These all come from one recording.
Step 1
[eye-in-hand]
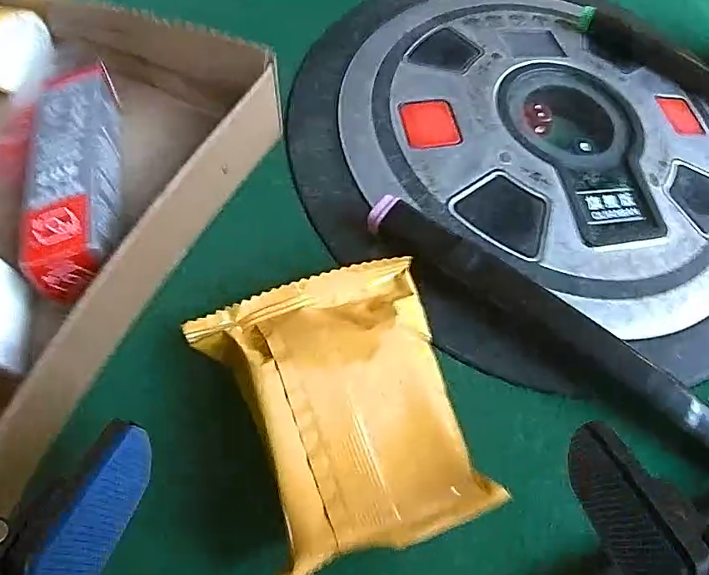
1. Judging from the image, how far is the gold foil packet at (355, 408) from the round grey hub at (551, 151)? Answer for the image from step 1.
5.0 in
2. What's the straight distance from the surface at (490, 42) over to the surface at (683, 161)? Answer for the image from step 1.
4.0 in
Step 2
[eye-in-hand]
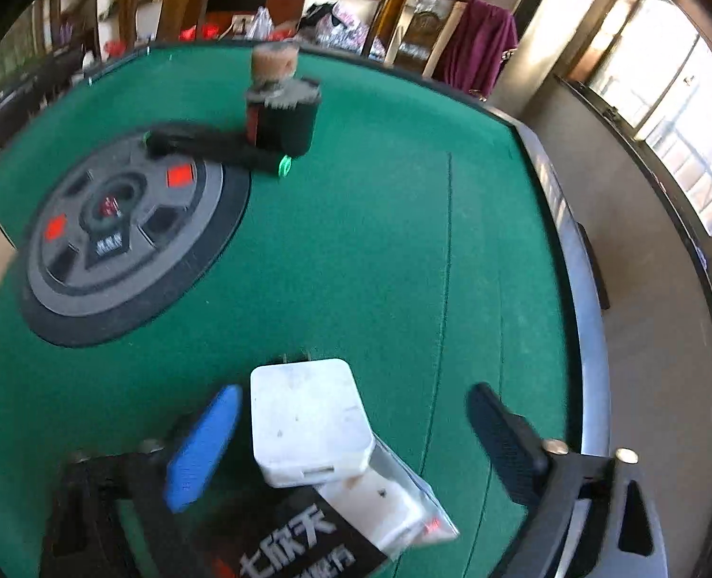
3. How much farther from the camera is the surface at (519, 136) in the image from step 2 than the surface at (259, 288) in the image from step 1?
8.5 in
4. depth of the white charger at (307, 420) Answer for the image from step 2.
3.9 in
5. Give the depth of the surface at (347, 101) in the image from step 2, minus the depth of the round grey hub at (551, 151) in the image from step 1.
4.3 in
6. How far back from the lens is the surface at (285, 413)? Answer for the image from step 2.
3.9 in
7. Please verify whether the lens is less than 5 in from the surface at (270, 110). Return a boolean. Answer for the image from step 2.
false
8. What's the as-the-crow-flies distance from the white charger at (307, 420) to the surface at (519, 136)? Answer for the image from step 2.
19.6 in
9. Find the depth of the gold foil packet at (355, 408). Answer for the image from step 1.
4.7 in
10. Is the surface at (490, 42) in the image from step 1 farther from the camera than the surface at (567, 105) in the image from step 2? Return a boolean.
false
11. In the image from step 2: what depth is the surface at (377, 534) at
3.0 in
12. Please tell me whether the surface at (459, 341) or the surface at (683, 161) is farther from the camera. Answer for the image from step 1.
the surface at (683, 161)
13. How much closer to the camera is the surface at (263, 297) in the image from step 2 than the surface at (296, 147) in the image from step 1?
0.9 in
